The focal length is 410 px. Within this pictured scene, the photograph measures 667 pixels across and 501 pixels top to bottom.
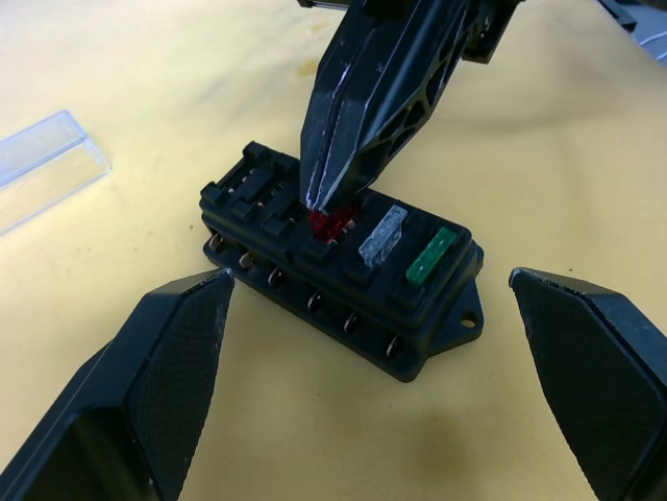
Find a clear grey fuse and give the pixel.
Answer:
(383, 233)

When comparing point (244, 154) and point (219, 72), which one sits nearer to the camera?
point (244, 154)

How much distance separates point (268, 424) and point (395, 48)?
4.37 inches

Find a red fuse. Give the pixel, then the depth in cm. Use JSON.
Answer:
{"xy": [336, 220], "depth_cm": 12.6}

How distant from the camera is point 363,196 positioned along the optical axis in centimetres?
13.3

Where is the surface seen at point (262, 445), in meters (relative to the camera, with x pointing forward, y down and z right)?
(0.120, 0.058, -0.020)

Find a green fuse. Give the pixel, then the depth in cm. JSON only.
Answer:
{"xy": [429, 257], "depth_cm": 11.4}

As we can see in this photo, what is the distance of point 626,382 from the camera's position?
6.3cm

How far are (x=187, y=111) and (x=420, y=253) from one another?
0.17m

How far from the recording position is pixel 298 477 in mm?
115

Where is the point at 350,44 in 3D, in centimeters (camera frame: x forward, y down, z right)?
(10.9, -5.4, 0.5)

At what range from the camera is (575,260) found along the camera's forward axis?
0.476 feet

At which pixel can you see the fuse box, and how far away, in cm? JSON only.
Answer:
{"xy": [344, 276], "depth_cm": 12.0}

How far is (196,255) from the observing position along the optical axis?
17.1cm

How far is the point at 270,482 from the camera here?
0.11 m

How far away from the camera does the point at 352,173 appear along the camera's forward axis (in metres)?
0.11

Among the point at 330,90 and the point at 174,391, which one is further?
the point at 330,90

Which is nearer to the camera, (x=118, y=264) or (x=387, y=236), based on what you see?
(x=387, y=236)

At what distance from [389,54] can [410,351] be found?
0.267 feet

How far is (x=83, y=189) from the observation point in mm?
201
